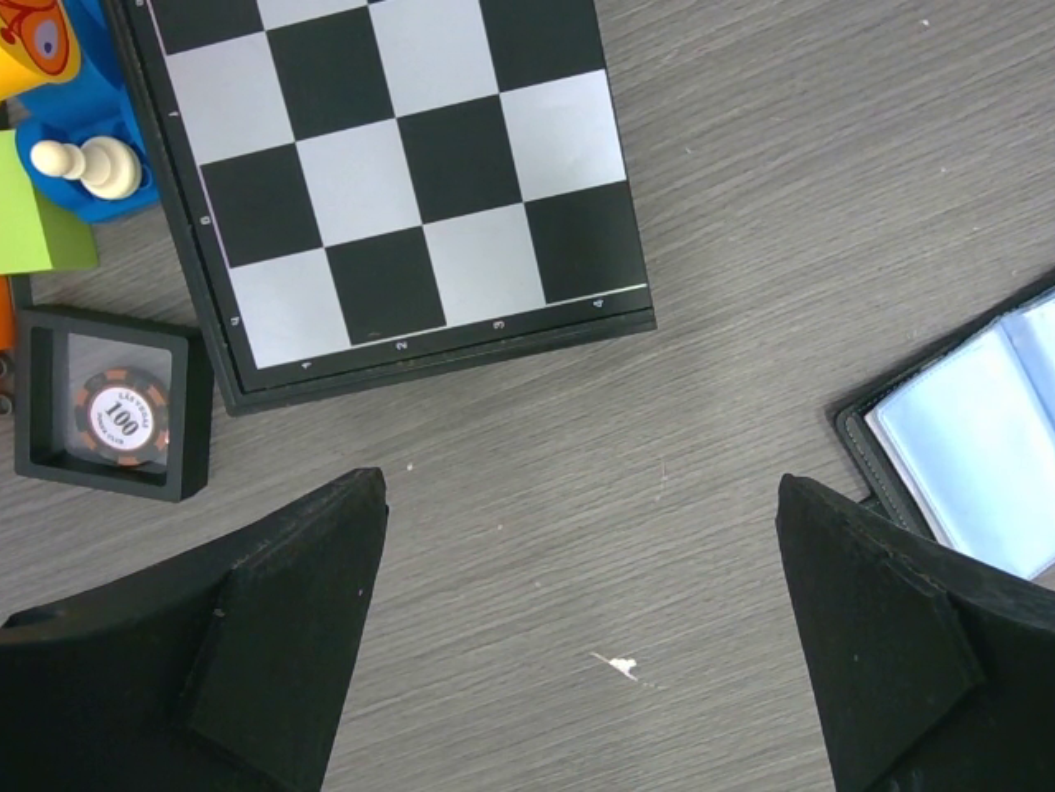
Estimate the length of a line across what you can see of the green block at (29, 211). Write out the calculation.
Physical size ≈ 5.0 cm
Endpoints: (8, 131), (46, 271)
Size in pixels = √((46 - 8)² + (271 - 131)²) = 145 px
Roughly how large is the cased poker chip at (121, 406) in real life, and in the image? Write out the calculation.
Physical size ≈ 4.1 cm
Endpoints: (121, 368), (121, 466)
Size in pixels = 466 - 368 = 98 px
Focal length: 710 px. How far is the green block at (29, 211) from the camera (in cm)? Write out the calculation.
Depth = focal length · physical size / size in pixels = 710 · 5.0 / 145 = 24.5 cm
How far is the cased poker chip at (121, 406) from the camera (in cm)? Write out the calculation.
Depth = focal length · physical size / size in pixels = 710 · 4.1 / 98 = 29.7 cm
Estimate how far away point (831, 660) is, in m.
0.116
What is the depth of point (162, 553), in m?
0.314
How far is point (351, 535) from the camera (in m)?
0.128
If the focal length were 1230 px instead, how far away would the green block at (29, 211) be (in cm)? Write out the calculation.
Depth = focal length · physical size / size in pixels = 1230 · 5.0 / 145 = 42.4 cm
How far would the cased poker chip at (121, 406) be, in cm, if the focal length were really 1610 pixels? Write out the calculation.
Depth = focal length · physical size / size in pixels = 1610 · 4.1 / 98 = 67.4 cm
